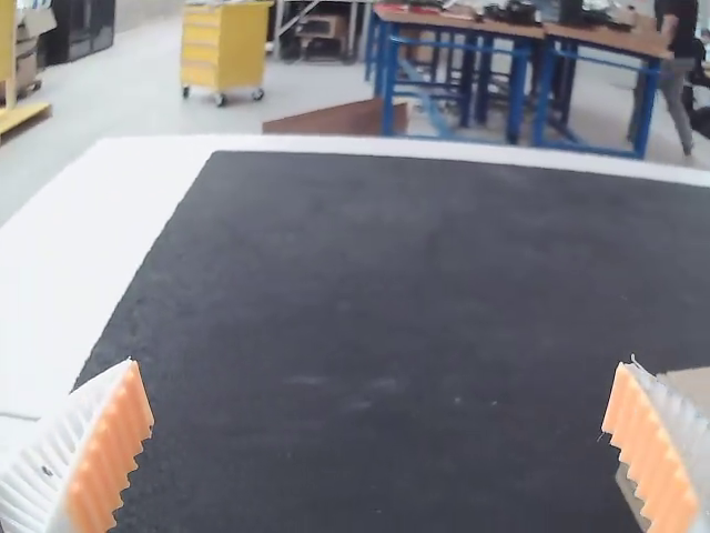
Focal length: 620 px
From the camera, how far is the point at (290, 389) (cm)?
43.0 cm.

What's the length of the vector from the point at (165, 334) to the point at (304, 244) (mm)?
211 mm.

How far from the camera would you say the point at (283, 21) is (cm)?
614.0 cm.

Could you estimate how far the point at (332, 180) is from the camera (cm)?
83.4 cm.

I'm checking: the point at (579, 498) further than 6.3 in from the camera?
Yes.

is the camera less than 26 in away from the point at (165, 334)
Yes.

